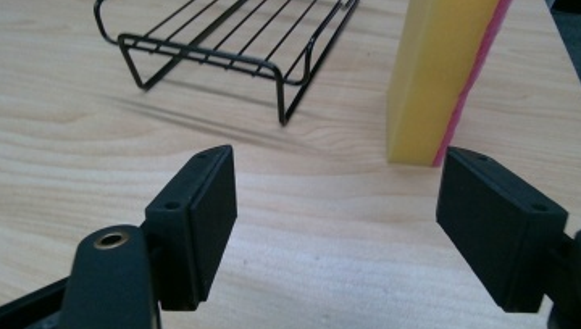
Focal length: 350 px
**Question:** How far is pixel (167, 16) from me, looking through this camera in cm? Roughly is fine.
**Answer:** 33

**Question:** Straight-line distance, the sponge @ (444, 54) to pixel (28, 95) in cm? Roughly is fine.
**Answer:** 27

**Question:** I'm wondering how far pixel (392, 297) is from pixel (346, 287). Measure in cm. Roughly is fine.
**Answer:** 2

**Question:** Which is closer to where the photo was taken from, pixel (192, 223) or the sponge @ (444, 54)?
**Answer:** pixel (192, 223)

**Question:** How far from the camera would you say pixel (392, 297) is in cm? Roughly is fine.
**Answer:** 15

